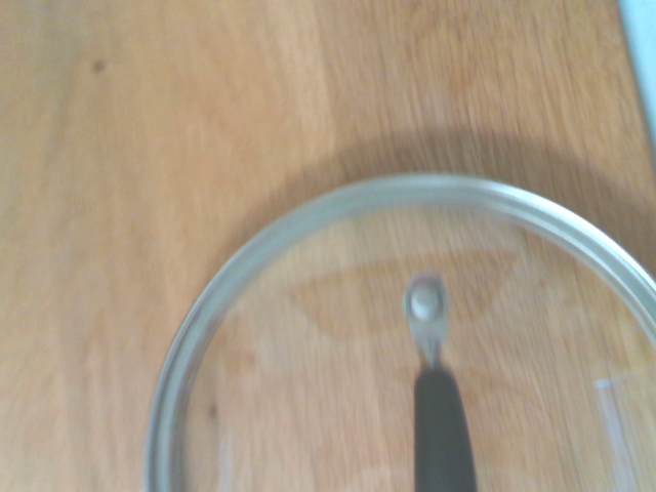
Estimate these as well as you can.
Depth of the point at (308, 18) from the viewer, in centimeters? 23.7 centimeters
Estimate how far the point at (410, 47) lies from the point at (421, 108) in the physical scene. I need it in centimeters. 2.3 centimeters
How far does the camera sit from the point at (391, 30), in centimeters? 23.4 centimeters
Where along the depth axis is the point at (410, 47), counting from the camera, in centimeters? 23.3 centimeters
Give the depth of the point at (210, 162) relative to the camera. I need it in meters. 0.237 meters
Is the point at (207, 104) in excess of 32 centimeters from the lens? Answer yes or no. no
